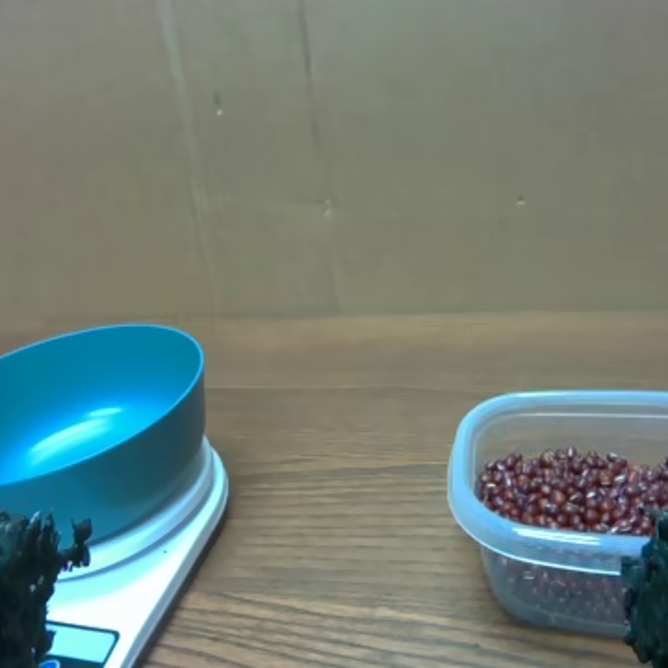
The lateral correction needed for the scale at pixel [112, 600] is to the left.
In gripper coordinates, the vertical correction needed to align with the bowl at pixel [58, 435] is 16.2 centimetres down.
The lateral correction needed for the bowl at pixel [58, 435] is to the left.
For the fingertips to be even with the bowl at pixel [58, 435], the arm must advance 26.7 centimetres.
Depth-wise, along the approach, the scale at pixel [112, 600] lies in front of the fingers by 14.6 centimetres.
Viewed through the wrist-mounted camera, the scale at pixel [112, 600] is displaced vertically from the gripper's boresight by 17.9 centimetres down.
